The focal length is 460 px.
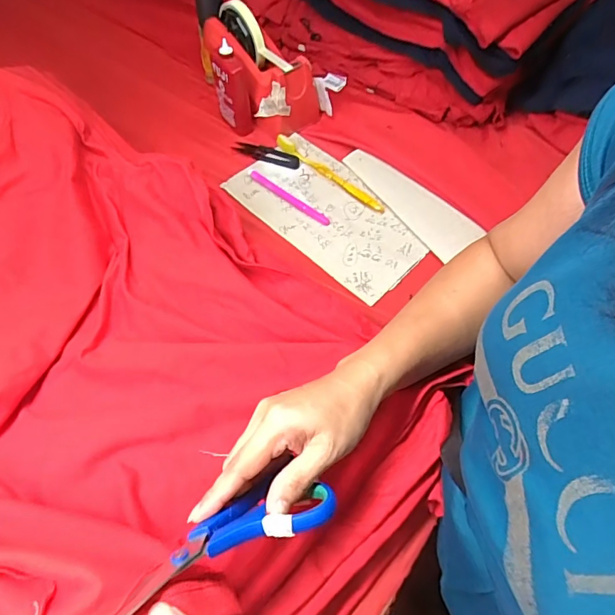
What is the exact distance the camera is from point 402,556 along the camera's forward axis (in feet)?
1.280

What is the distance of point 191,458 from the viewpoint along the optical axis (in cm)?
39.7

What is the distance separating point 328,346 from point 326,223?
204 millimetres

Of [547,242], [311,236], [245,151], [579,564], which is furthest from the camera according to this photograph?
[245,151]

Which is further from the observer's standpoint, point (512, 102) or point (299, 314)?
point (512, 102)

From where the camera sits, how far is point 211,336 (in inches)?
16.98

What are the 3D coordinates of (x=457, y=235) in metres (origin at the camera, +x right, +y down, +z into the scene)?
(0.181, -0.087, 0.553)

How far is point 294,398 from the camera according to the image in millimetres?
312

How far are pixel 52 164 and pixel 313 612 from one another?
1.635 ft

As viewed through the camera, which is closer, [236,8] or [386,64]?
[236,8]

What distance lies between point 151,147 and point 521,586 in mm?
642

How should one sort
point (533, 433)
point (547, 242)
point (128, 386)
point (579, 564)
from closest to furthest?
point (579, 564) < point (533, 433) < point (547, 242) < point (128, 386)

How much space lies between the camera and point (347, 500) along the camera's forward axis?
374 mm

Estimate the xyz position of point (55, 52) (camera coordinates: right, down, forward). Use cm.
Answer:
(-40.3, -40.7, 73.0)

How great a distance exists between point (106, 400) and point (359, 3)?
62.2 cm

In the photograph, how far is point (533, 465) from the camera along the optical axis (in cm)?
25.2

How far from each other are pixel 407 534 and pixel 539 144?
1.739 feet

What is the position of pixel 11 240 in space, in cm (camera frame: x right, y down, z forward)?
(-29.9, -6.8, 46.2)

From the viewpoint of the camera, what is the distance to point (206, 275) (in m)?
0.459

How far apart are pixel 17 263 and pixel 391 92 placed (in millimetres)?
552

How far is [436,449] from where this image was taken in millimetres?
386

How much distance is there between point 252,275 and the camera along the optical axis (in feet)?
1.488
